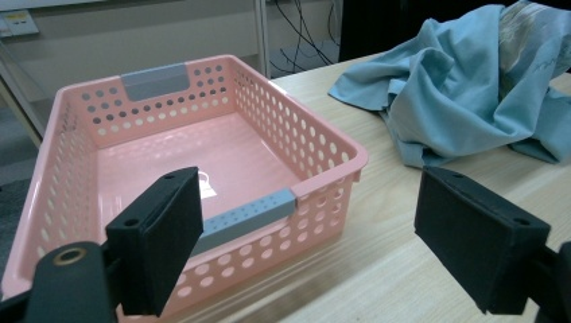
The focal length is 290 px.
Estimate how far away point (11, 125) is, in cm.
180.0
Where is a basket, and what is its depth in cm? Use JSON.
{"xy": [296, 135], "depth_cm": 28.3}
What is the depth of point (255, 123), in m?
0.380
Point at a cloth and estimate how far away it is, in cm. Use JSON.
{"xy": [465, 94], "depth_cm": 32.7}
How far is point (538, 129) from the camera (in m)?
0.306
